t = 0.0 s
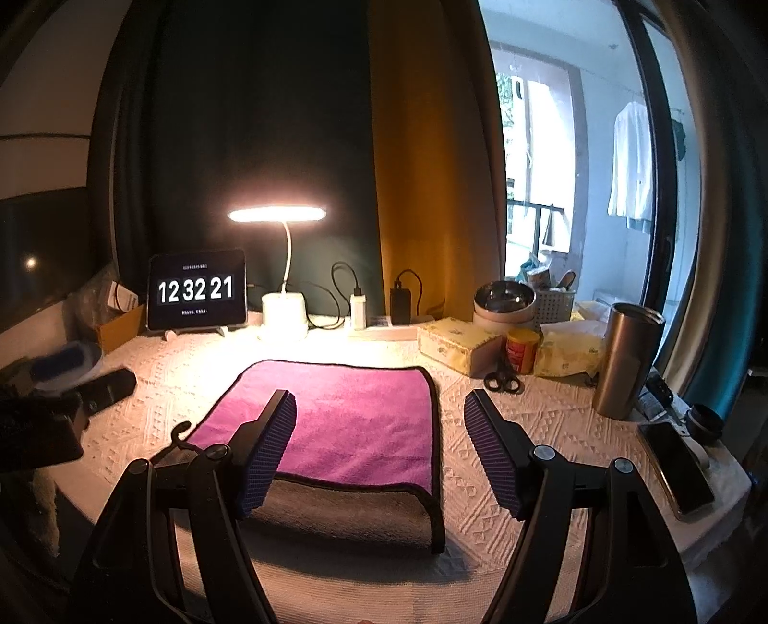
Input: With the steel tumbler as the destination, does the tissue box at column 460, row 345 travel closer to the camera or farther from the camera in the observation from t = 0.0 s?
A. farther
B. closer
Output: B.
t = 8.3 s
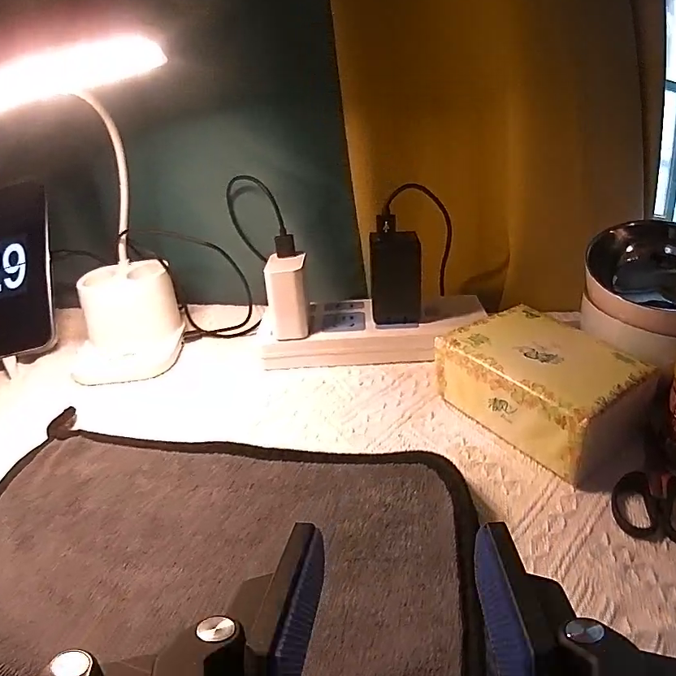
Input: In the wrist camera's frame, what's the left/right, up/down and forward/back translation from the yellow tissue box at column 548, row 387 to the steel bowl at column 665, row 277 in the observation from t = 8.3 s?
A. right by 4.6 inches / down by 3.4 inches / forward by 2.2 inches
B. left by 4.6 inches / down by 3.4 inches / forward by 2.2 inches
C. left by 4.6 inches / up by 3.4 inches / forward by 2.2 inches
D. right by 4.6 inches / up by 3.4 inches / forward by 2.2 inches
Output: D.
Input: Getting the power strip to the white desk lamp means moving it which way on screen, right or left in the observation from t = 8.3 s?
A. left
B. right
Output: A.
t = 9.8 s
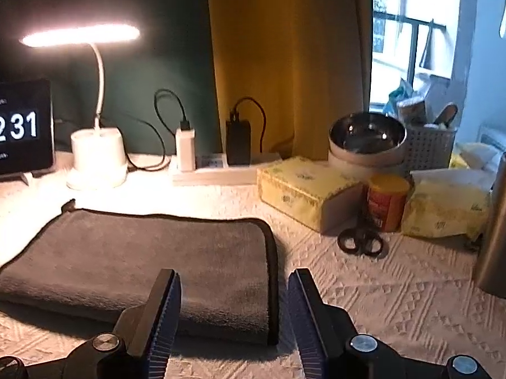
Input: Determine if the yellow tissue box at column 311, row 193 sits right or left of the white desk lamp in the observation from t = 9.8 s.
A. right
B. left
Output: A.
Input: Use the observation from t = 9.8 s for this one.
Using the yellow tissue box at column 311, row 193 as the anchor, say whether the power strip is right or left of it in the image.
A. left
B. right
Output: A.
